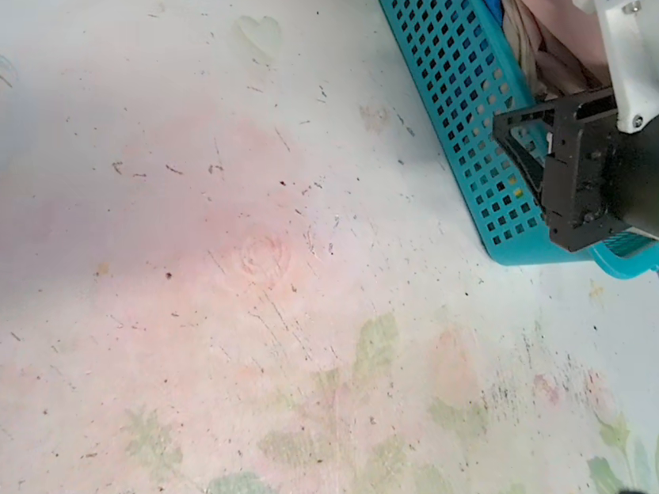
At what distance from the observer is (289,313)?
1.064ft

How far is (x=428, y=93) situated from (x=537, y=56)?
108mm

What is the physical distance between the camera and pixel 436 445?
350 mm

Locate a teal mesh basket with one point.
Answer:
[455,86]

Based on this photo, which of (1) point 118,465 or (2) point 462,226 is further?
(2) point 462,226

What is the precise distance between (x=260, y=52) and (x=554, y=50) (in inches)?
7.87

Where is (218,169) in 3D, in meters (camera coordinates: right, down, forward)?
(-0.069, -0.045, 0.328)

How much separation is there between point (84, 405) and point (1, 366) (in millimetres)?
39

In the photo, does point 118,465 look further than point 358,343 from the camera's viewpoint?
No

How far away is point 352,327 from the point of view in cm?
34.4

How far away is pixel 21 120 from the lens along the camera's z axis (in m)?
0.278

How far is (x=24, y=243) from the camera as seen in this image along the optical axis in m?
0.263

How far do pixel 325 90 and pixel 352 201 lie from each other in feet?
0.274

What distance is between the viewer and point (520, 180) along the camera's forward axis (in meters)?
0.368

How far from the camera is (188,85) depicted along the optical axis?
0.335m

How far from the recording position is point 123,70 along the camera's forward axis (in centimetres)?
31.5

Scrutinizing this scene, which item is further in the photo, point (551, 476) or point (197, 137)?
point (551, 476)

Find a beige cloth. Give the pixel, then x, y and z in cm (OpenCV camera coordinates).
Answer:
(528,37), at (13.1, -12.8, 33.6)

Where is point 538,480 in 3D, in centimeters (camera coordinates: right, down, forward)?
(14.9, 15.4, 38.5)
